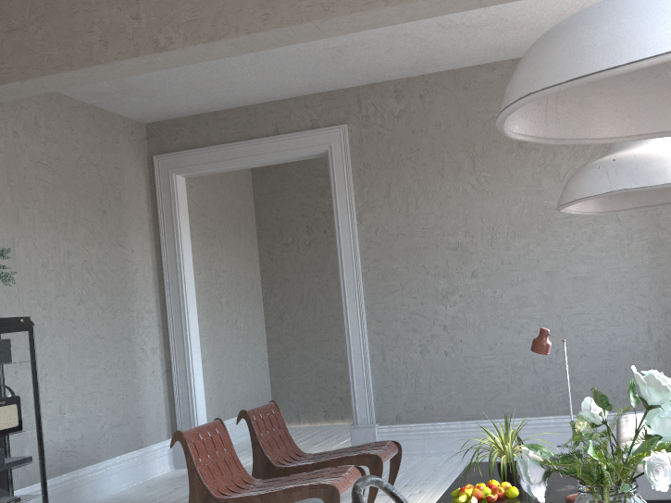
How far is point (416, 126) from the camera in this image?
7153 mm

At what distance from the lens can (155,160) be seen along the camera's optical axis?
7946 mm

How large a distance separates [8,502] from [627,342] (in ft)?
15.2

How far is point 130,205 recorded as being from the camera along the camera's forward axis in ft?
25.0

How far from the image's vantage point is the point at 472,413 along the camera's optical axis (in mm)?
6875

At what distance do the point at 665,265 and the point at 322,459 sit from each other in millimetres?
3144

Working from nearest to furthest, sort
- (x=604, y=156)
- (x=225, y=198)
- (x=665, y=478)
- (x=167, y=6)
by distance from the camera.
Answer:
1. (x=665, y=478)
2. (x=604, y=156)
3. (x=167, y=6)
4. (x=225, y=198)

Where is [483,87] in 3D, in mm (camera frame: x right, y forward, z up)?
(1259, 6979, 1393)

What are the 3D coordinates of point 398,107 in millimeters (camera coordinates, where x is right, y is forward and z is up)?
(553, 7215, 1255)

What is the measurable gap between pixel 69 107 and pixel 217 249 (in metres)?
2.62

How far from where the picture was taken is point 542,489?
143 cm

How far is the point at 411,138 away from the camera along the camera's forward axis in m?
7.16

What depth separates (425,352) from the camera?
7.04 m

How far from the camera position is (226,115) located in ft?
25.5

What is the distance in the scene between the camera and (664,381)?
1.36 m

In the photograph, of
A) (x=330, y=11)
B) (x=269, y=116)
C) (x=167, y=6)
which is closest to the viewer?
(x=330, y=11)

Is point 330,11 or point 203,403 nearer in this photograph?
point 330,11

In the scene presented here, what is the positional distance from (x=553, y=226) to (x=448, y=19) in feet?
6.43

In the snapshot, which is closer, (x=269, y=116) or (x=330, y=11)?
(x=330, y=11)

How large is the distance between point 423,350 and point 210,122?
292 centimetres

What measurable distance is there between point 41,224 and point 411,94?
127 inches

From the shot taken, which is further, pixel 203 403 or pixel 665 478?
pixel 203 403

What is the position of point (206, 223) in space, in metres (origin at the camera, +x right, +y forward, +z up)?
(-1.39, 8.99, 0.30)
